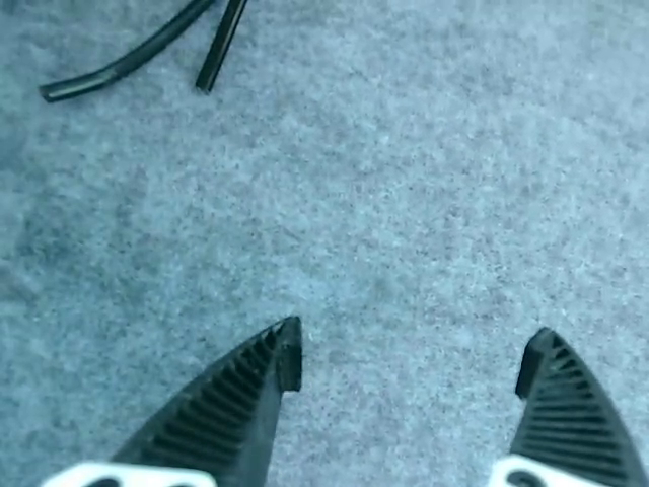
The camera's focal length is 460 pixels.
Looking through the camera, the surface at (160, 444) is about 3.3 inches away.
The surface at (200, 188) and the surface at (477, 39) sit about 5.1 inches from each other.
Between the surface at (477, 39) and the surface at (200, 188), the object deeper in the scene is the surface at (477, 39).
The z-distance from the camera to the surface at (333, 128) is 6.5 inches.
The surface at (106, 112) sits 5.8 inches from the camera.
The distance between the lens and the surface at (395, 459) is 5.7 inches.
